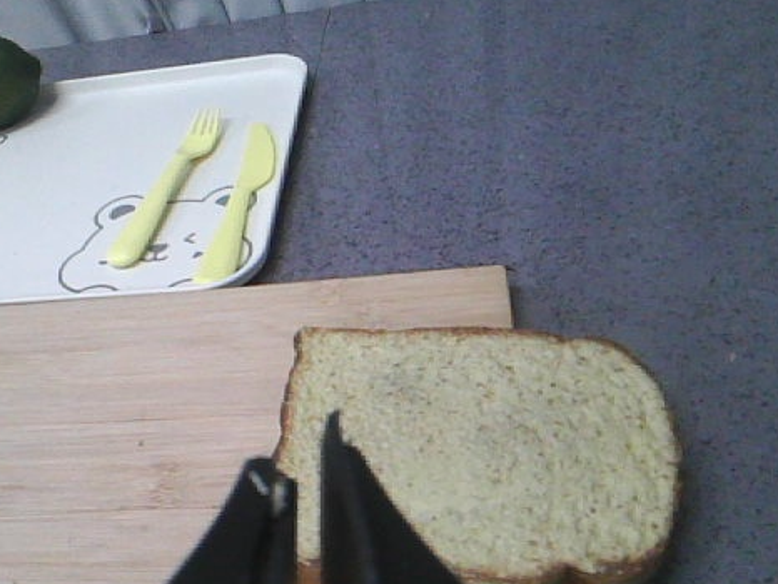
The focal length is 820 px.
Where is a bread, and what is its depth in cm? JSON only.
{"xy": [521, 446], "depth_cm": 29.2}
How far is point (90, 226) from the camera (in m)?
0.507
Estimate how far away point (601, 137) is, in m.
0.478
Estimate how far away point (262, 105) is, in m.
0.579
